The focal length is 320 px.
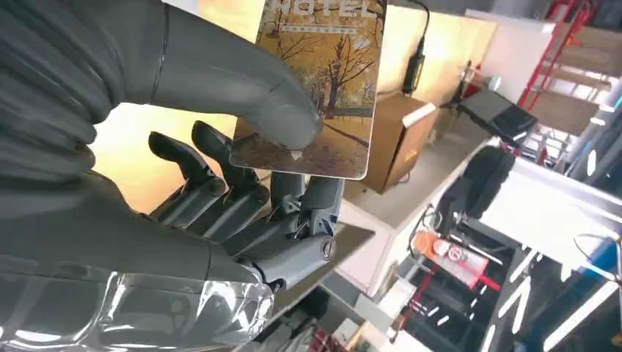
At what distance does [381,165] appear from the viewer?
819 millimetres

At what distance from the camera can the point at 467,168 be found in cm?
97.2

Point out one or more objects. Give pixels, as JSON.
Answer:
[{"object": "card", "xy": [320, 80]}]

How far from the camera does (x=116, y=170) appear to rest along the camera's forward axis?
0.392 m

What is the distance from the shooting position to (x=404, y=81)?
88.2 centimetres
